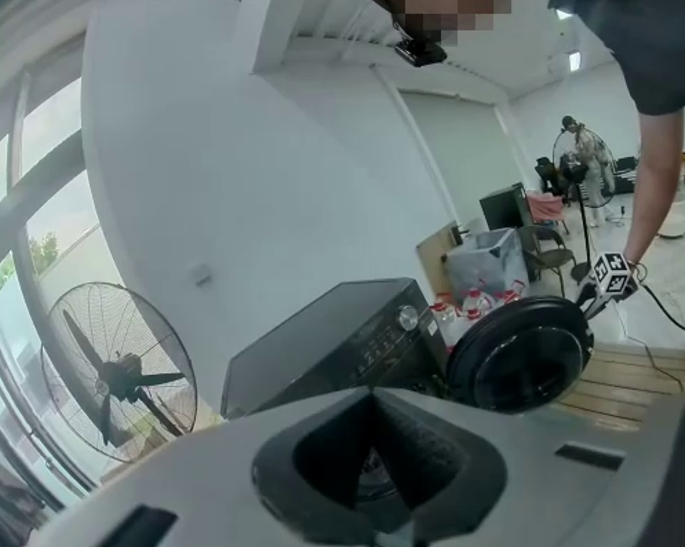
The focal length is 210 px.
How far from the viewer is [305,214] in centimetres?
124.8

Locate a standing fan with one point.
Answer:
(130, 369)

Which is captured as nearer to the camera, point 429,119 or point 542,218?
point 429,119

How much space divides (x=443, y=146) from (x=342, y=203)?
1646 mm

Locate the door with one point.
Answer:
[520, 353]

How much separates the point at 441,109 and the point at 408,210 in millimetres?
1817

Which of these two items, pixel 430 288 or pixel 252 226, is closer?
pixel 252 226

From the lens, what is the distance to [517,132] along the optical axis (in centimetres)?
297.8

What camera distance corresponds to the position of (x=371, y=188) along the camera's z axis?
1.45 m

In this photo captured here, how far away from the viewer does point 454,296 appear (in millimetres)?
1778

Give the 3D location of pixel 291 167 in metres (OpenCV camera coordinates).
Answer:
(-0.324, -0.658, 1.219)

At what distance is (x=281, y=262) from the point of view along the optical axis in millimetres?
1180

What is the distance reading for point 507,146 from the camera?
9.649ft

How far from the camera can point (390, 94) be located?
5.252 feet

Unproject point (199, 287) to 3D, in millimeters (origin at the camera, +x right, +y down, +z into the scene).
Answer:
(-754, 66, 997)

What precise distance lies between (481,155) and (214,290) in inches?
138.21

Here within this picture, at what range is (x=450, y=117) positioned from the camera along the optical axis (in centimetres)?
215.1

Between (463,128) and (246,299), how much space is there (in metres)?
3.27

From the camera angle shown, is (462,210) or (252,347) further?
(462,210)
